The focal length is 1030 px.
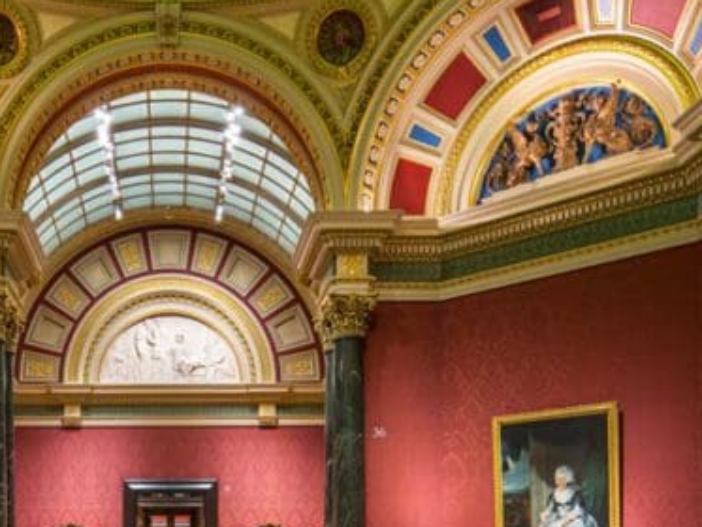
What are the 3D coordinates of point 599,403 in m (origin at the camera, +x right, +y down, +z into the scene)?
(3.32, 1.98, 14.97)

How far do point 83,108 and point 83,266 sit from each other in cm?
1281

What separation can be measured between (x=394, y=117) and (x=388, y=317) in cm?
310

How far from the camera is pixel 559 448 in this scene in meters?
15.2

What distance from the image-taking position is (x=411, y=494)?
16.3 m

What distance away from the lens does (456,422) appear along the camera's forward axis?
16.4 metres

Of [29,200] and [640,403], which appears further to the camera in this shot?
[29,200]

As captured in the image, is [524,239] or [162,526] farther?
[162,526]

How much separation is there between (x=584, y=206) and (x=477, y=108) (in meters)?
2.63

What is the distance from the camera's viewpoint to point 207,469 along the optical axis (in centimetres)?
2804

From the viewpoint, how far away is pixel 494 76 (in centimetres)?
1691

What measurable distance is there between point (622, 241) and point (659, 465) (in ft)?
10.0

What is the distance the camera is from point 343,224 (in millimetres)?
16434

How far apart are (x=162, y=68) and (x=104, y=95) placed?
3.47ft

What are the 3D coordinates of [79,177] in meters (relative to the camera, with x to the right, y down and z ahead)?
(-6.94, -2.20, 26.05)

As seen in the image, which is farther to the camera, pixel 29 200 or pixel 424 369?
pixel 29 200

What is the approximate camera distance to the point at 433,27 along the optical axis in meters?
16.5

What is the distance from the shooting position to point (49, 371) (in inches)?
1098

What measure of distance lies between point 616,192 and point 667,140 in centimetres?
93

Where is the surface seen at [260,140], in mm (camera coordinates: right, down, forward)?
(-2204, -2846, 24750)

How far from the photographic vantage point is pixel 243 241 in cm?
3002
